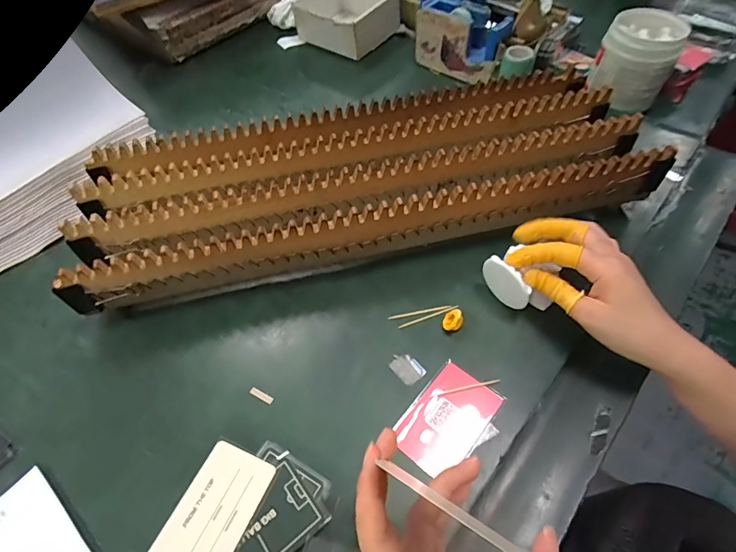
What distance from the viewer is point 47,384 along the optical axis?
0.371m

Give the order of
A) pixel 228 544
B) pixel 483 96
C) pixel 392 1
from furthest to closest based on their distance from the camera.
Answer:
1. pixel 392 1
2. pixel 483 96
3. pixel 228 544

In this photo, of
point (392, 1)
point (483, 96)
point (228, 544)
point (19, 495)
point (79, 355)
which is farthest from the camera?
point (392, 1)

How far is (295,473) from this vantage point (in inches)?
12.05

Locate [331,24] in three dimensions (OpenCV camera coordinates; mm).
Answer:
(-56, -388, 642)

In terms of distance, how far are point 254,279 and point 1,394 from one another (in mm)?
239

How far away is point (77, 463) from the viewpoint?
327mm

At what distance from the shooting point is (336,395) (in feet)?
1.171

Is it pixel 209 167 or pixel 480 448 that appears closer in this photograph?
pixel 480 448

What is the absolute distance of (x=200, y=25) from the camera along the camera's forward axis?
68.2 cm

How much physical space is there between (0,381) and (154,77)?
492 millimetres

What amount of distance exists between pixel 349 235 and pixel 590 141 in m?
0.274

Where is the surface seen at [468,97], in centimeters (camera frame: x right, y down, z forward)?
(12.0, -21.2, 49.6)

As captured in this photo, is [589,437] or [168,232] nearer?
[589,437]

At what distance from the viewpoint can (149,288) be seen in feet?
1.264

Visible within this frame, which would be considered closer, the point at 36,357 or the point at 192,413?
the point at 192,413

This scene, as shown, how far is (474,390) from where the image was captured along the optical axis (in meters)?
0.352

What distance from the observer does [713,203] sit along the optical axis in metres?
0.481

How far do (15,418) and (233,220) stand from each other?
251 mm

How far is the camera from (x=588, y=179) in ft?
1.337

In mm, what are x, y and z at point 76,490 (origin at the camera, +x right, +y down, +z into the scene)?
(-222, 163, 316)

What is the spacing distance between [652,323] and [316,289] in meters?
0.293

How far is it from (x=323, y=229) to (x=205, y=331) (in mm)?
149
